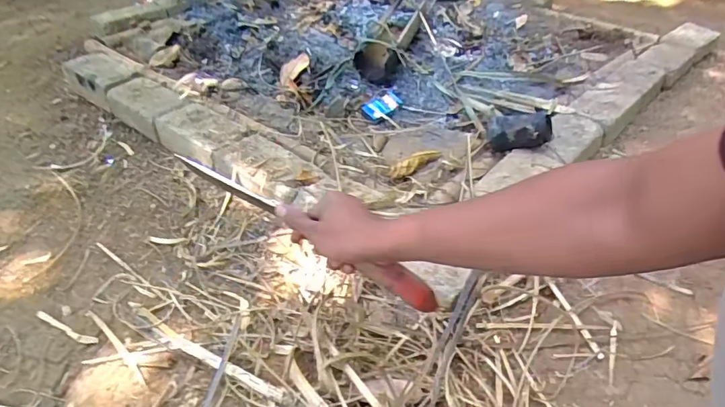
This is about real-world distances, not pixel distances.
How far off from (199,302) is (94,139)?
0.651 metres

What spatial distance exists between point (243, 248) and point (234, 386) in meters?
0.266

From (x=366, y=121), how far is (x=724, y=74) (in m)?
1.111

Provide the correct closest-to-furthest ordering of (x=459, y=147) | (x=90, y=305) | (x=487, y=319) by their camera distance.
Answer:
(x=487, y=319)
(x=90, y=305)
(x=459, y=147)

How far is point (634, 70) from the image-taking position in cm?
128.6

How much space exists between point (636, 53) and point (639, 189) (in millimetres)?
1281

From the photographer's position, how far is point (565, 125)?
102.8 cm

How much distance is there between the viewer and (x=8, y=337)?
716 millimetres

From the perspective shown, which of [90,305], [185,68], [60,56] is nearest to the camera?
[90,305]

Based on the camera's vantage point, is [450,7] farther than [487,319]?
Yes

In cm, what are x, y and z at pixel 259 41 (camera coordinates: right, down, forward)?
(-35.9, -56.9, 173.0)

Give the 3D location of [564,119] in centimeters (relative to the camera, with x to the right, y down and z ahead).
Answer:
(43.0, -17.9, 105.0)

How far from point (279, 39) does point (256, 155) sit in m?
0.671

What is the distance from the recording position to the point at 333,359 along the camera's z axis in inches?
22.52

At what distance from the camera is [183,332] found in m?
0.693

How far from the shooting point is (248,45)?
1.705 meters

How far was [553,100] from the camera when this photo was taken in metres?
1.160

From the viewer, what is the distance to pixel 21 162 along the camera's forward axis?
43.75 inches

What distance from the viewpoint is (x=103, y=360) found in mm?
672

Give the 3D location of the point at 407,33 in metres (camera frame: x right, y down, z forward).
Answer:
(0.130, -0.487, 1.410)

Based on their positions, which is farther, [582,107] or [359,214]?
[582,107]

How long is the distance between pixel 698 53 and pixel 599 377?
1243 millimetres

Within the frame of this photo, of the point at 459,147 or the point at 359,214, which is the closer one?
the point at 359,214
